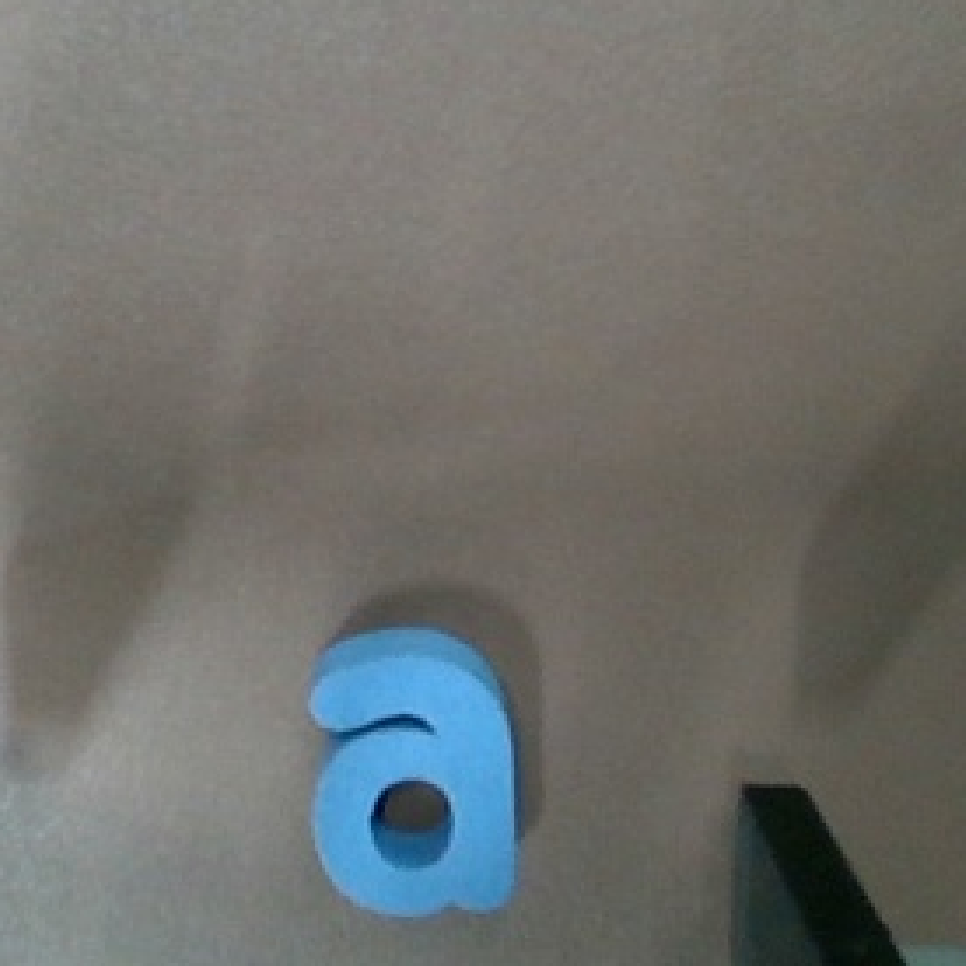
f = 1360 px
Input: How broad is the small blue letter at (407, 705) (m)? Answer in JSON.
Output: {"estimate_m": 0.022}
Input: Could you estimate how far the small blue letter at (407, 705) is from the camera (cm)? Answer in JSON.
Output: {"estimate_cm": 15.2}
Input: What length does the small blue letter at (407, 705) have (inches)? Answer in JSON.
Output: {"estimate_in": 1.3}
